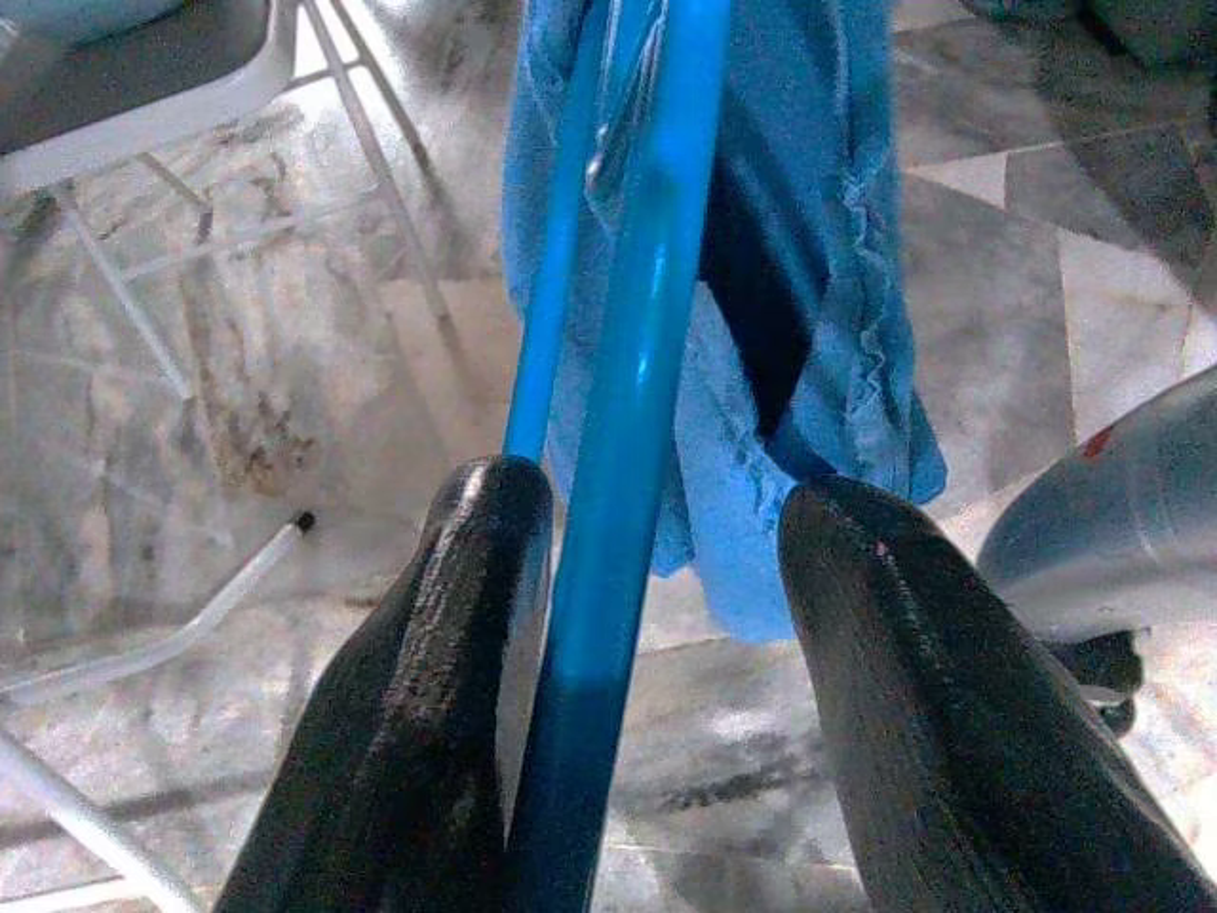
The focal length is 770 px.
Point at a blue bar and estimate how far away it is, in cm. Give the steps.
Position in the image: (628, 427)
Opposite edges: (581, 449), (665, 463)
Apparent size = √((665 - 581)² + (463 - 449)²) = 85 px
Actual size ≈ 1.0 cm
Depth = focal length · actual size / apparent size = 770 · 1.0 / 85 = 9.1 cm
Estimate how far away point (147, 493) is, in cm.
104.4
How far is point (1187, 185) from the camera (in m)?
0.959
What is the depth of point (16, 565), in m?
1.031
